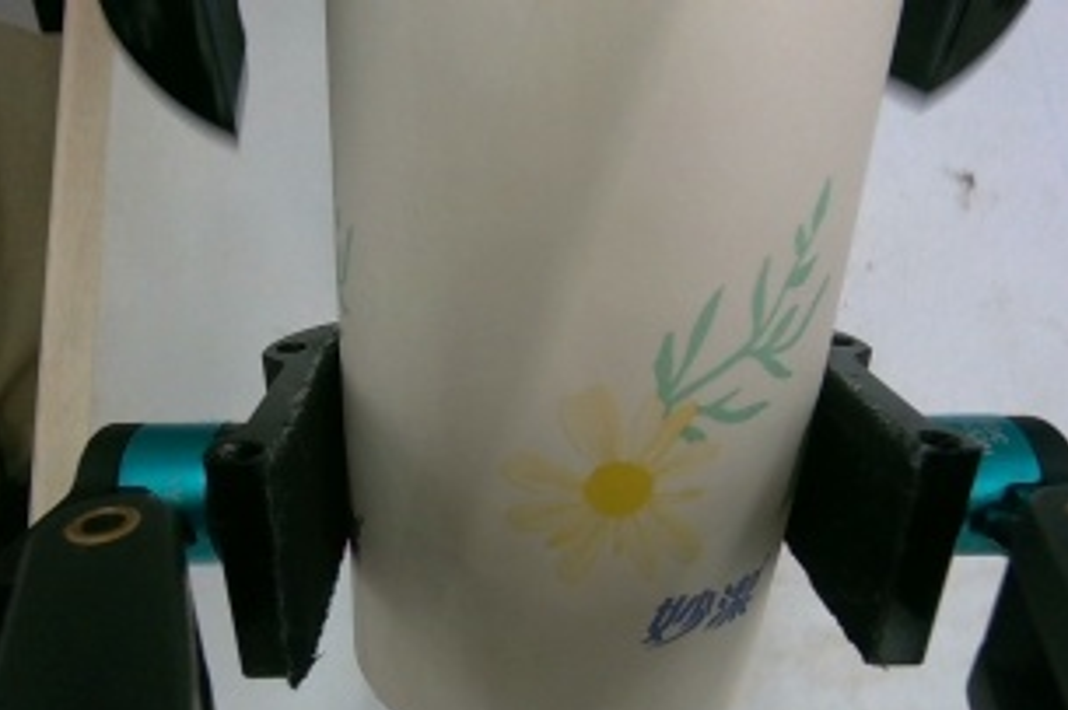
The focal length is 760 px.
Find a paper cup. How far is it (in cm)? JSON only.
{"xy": [579, 351], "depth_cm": 6.0}
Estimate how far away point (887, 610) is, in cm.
7.0
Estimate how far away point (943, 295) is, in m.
0.23
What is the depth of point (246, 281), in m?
0.20
